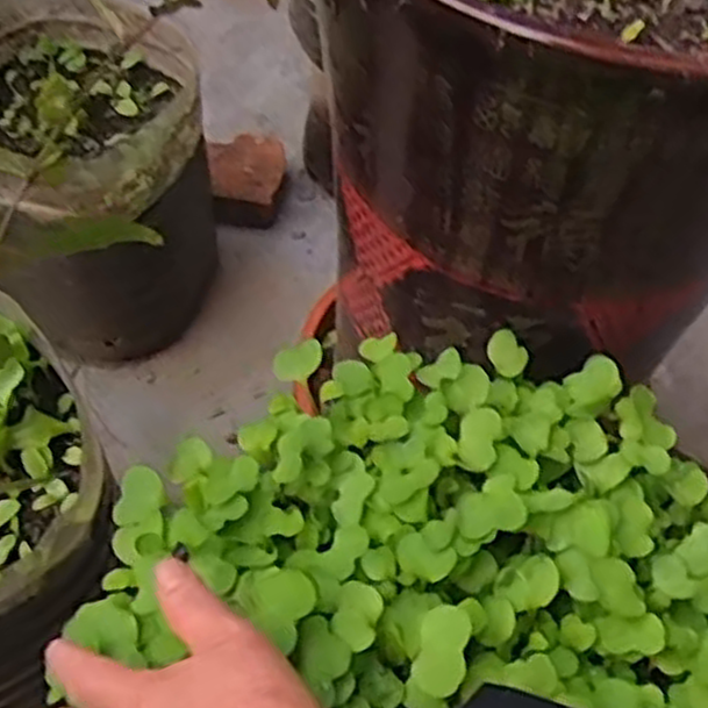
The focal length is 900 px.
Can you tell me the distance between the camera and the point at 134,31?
36.13 inches

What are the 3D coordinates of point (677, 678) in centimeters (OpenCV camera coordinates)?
(13.8, 13.9, 39.7)

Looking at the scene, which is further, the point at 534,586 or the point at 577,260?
the point at 577,260

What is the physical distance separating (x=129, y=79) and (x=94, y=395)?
33.4 centimetres

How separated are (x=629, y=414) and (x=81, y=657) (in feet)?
0.945

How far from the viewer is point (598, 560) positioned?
0.406 meters

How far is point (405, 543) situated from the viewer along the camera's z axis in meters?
0.409

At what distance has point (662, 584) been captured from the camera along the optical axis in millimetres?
425

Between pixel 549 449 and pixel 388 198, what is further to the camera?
pixel 388 198

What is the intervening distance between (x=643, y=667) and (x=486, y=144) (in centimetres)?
25.1

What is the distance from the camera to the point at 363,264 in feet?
2.128

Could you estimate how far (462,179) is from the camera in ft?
1.578

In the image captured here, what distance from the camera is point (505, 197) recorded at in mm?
474

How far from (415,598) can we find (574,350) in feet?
0.829

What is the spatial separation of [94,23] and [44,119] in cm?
13.7

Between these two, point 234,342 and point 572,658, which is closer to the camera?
point 572,658

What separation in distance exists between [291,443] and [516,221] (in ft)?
0.565

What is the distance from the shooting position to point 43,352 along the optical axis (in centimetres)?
65.8

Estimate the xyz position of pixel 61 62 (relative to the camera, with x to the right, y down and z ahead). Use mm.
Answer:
(-313, -312, 945)

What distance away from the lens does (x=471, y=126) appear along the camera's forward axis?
440 millimetres

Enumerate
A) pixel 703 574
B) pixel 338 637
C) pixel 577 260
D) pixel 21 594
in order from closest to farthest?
pixel 338 637
pixel 703 574
pixel 577 260
pixel 21 594

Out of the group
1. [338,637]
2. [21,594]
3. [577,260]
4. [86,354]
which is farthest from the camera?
[86,354]

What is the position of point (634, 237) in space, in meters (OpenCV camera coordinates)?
(0.149, -0.062, 0.486)
